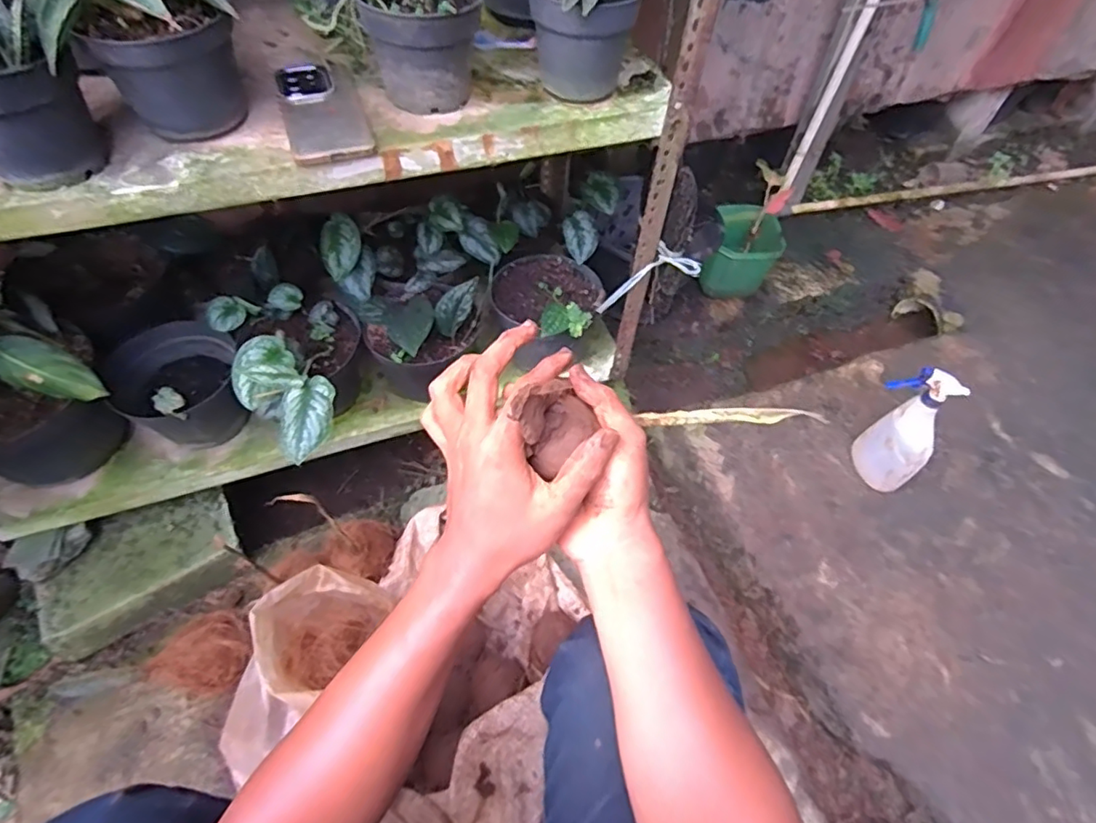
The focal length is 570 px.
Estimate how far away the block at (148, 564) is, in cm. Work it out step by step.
Opposite edges: (37, 618), (230, 516)
Actual size ≈ 33.3 cm
Size in the image = √((230 − 37)² + (618 − 516)²) = 218 px
Depth = focal length × actual size ÷ size in the image = 570 × 33.3 ÷ 218 = 87.1 cm
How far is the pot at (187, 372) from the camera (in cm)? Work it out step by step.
Opposite edges: (101, 367), (249, 416)
Actual size ≈ 22.8 cm
Size in the image = √((249 − 101)² + (416 − 367)²) = 156 px
Depth = focal length × actual size ÷ size in the image = 570 × 22.8 ÷ 156 = 83.3 cm
